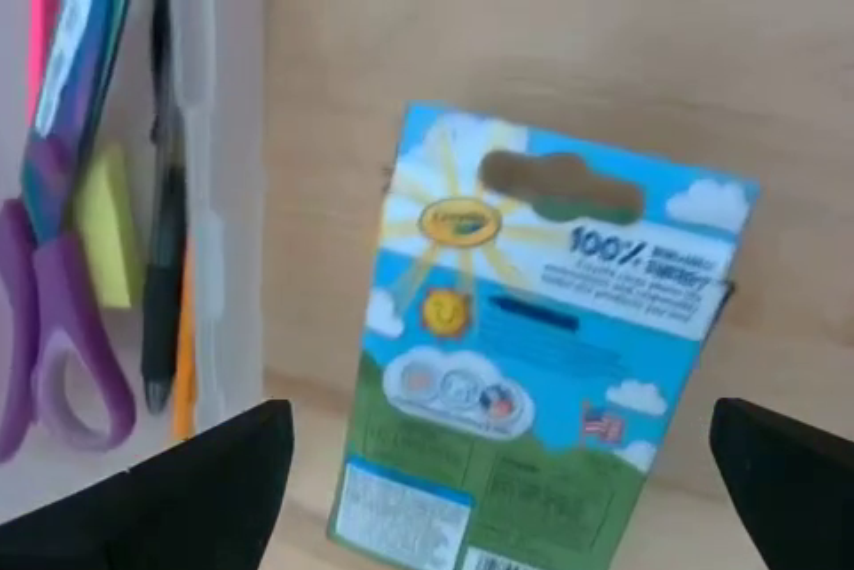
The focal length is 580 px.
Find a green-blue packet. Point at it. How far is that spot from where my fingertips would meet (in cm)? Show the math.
Where the fingertips would meet: at (501, 422), depth ≈ 10.9 cm
Green-blue packet: at (542, 384), depth ≈ 12.2 cm
Ahead = object depth - fingertip depth = 12.2 - 10.9 = 1.3 cm
Right of the fingertips ≈ 1.0 cm
Down from the fingertips ≈ -0.6 cm
Distance = √(ahead² + right² + down²) = √(1.3² + 1.0² + (-0.6)²) = 1.7 cm
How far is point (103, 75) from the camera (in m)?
0.150
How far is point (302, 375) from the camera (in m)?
0.179
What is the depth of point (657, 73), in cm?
12.4
